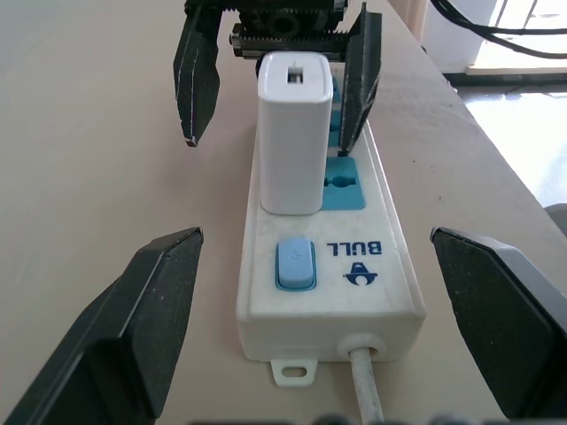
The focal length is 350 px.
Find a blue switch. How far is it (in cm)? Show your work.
Location: (294, 264)
Edge pixels: (275, 264), (315, 264)
Size in the image = 315 - 275 = 40 px
Real size ≈ 1.3 cm
Distance = focal length · real size / size in the image = 350 · 1.3 / 40 = 11.4 cm
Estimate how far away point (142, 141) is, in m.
0.223
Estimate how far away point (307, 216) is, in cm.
12.9
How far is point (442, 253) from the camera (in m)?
0.096
